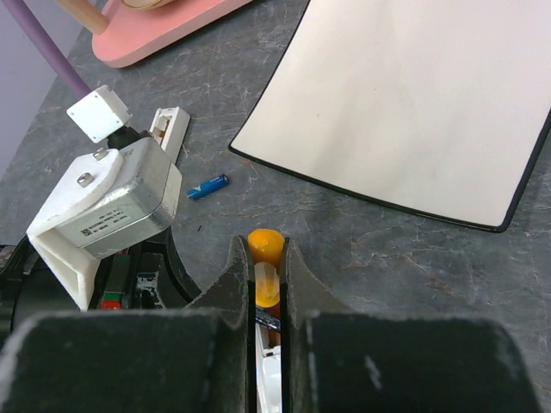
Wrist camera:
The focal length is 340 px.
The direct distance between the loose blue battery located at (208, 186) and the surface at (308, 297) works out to 23.7 centimeters.
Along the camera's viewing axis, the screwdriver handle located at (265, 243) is 13.3 centimeters out.
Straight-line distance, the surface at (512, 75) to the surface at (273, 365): 24.6 centimeters.
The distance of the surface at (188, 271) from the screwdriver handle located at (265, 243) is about 19.0 centimeters.
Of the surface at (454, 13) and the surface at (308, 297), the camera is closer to the surface at (308, 297).
